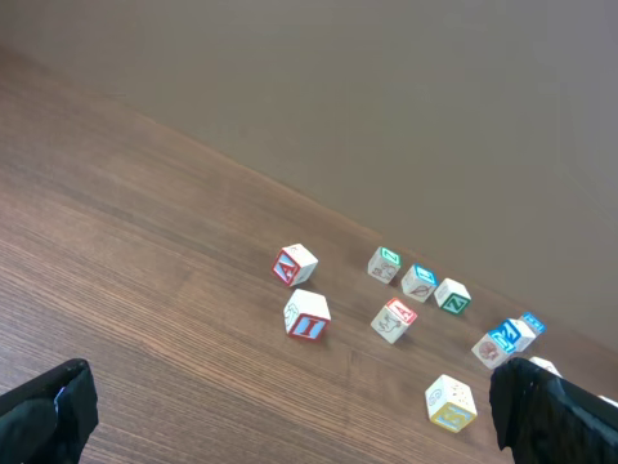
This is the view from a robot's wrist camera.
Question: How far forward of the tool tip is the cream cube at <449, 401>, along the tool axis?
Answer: 7.0 inches

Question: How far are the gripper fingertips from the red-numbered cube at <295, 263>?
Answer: 12.5 inches

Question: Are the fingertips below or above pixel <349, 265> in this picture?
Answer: Below

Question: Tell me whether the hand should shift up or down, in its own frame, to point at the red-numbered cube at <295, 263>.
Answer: Down

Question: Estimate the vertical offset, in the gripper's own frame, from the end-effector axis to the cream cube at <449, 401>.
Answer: Down by 8.1 inches

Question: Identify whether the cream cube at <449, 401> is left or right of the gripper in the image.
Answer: Right

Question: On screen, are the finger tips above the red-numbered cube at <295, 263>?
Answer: No

